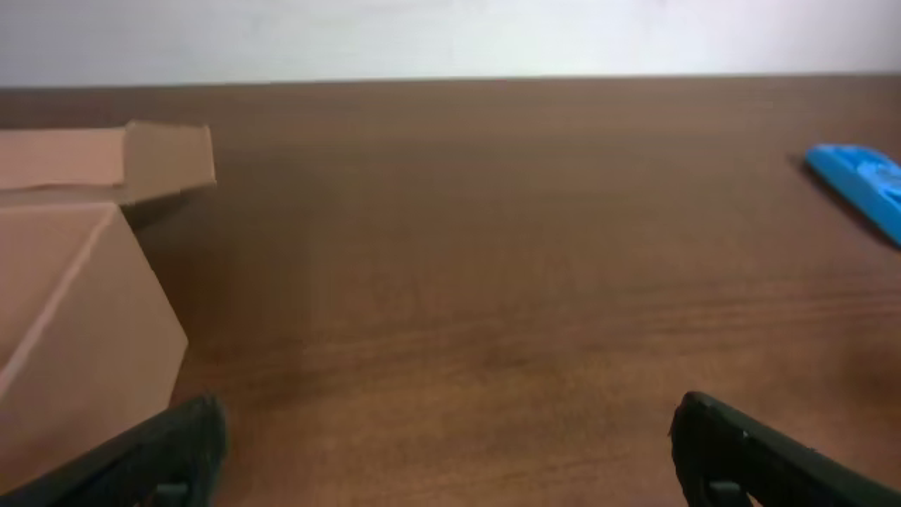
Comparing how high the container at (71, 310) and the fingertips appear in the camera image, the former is higher.
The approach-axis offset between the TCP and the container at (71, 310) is 6.9 cm.
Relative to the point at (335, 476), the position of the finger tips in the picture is higher.
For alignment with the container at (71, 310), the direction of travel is left.
